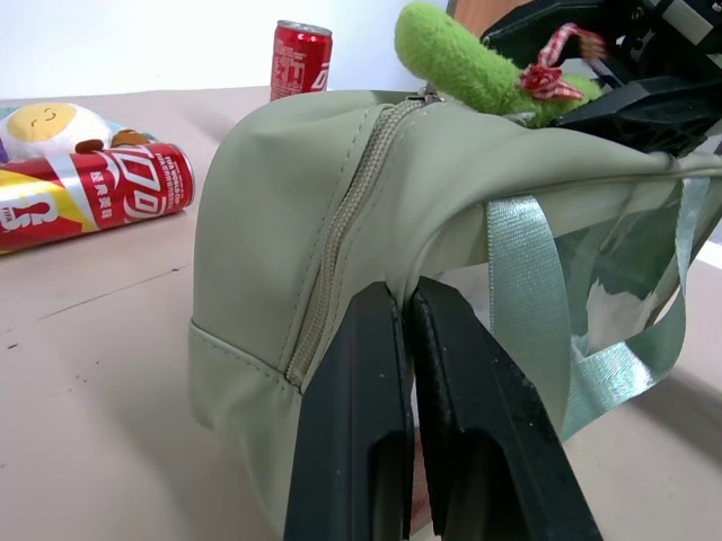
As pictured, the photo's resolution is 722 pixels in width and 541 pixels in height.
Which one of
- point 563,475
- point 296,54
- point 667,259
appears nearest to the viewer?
point 563,475

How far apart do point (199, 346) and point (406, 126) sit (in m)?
0.104

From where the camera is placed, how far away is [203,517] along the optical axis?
0.569 ft

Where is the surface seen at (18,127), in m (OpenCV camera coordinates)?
(-0.255, -0.106, 0.323)

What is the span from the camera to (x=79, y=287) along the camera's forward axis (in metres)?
0.270

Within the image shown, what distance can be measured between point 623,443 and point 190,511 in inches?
9.13

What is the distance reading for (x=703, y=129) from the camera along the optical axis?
16.1 cm

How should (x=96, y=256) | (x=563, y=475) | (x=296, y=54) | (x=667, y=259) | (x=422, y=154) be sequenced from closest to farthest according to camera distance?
(x=563, y=475) < (x=422, y=154) < (x=667, y=259) < (x=96, y=256) < (x=296, y=54)

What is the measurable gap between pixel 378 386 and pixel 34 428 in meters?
0.200

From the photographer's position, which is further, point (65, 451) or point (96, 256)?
point (96, 256)

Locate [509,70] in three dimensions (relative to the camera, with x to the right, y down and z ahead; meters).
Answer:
(0.048, -0.066, 0.145)

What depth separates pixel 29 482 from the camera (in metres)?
0.172

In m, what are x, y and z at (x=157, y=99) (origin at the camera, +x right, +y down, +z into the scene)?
(-0.278, -0.231, 0.593)

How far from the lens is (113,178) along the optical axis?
0.300 metres

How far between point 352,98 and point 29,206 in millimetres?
237

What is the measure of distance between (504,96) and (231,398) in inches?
5.41

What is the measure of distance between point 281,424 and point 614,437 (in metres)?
0.211

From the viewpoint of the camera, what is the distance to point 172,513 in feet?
0.567

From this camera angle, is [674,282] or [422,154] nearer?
[422,154]

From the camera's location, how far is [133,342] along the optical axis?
0.242 meters

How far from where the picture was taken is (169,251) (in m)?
0.319

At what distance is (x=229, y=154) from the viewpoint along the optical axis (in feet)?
0.461
